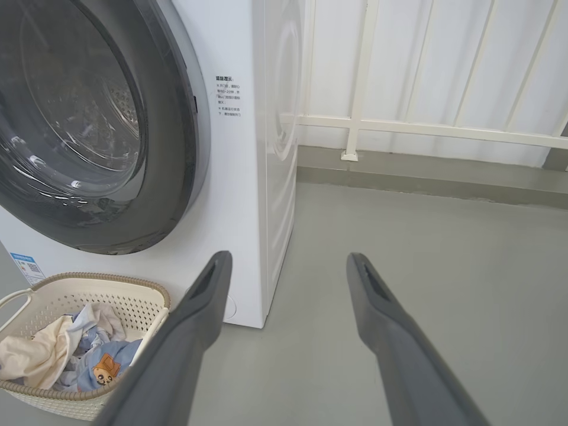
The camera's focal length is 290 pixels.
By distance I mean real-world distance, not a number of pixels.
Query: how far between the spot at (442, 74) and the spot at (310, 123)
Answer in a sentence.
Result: Between the spot at (442, 74) and the spot at (310, 123), the distance is 48.2 cm.
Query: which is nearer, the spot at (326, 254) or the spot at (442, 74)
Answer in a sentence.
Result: Between the spot at (326, 254) and the spot at (442, 74), the lens is nearest to the spot at (326, 254).
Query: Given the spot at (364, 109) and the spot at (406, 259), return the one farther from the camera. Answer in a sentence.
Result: For the spot at (364, 109) versus the spot at (406, 259), the deeper object is the spot at (364, 109).
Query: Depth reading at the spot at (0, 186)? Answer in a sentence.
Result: The spot at (0, 186) lies at roughly 46.5 cm from the camera.
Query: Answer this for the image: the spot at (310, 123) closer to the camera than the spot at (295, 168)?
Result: nope
